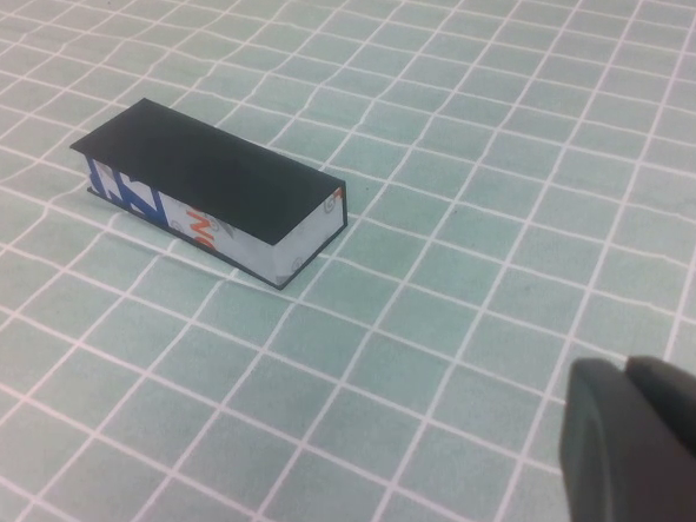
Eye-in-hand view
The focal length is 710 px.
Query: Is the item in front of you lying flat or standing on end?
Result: It is lying flat.
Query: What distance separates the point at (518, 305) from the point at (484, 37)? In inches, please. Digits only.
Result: 11.7
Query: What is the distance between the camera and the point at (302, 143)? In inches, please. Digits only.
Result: 20.0
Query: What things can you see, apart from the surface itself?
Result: A black-topped box and part of your gripper.
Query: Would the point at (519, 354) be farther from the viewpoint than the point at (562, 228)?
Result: No
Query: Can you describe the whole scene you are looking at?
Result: A long box with a black top and white sides printed in blue and orange lies on a pale green surface marked with a grid of whitish lines. The rest of the surface is clear, and a dark part of my gripper shows at the lower right.
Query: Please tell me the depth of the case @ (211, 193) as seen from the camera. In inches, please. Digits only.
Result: 16.6
